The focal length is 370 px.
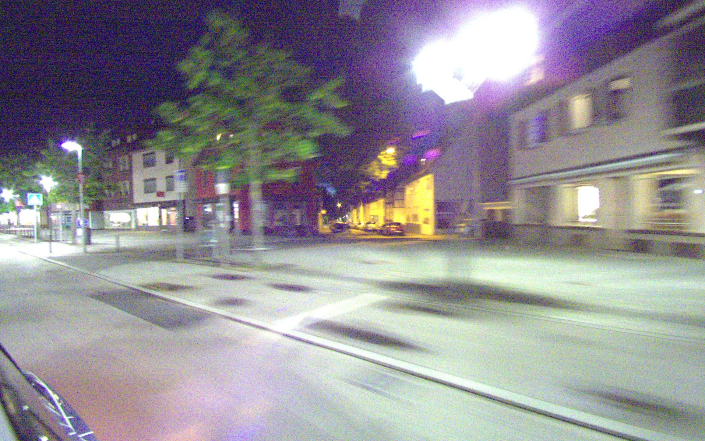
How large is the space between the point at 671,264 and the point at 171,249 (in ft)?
58.1

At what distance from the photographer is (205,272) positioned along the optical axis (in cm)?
964

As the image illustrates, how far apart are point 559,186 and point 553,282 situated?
11.0 meters

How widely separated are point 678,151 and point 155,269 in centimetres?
1515

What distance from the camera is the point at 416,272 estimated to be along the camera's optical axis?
8.85 meters

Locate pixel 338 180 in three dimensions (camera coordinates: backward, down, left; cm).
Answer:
(-3143, -333, 125)

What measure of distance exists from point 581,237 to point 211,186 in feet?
91.9

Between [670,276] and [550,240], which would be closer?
[670,276]

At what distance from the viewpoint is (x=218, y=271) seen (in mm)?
9687

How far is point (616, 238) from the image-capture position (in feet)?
45.1

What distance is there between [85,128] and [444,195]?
28.8 meters

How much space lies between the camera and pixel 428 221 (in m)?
37.0

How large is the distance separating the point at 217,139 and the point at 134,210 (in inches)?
1454

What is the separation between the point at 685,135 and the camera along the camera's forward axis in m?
10.7

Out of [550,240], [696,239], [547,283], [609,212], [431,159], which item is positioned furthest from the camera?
[431,159]

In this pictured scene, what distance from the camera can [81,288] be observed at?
806 cm

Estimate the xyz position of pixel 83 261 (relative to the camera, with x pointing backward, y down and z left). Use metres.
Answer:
(-12.46, 1.37, 9.23)

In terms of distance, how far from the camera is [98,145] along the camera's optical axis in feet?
79.9

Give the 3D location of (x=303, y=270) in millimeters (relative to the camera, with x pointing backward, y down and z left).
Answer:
(-9369, 1244, 1246)

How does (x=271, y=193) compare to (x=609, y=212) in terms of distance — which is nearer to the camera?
(x=609, y=212)

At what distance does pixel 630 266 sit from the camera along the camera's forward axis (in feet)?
28.3

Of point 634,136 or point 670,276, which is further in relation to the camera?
point 634,136

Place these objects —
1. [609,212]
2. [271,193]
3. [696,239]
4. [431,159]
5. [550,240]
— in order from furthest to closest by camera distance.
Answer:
[431,159] → [271,193] → [550,240] → [609,212] → [696,239]
